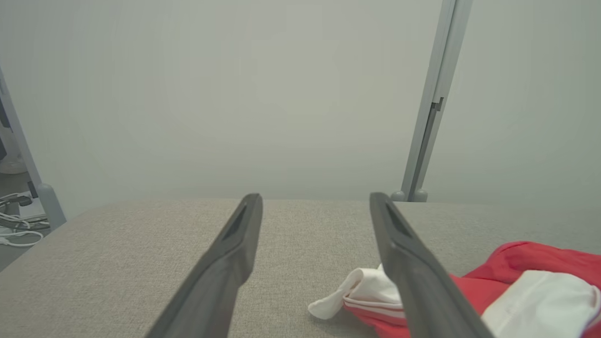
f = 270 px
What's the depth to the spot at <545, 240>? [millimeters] About 345 mm.
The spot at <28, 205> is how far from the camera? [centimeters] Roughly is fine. It's 107 cm away.
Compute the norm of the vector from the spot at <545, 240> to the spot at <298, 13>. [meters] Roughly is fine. Roughly 0.60 m.
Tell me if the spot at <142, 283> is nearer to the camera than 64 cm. Yep.
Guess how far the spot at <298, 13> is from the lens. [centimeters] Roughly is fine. Its depth is about 59 cm.
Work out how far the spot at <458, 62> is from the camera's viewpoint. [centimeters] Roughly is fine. Depth: 63 cm.
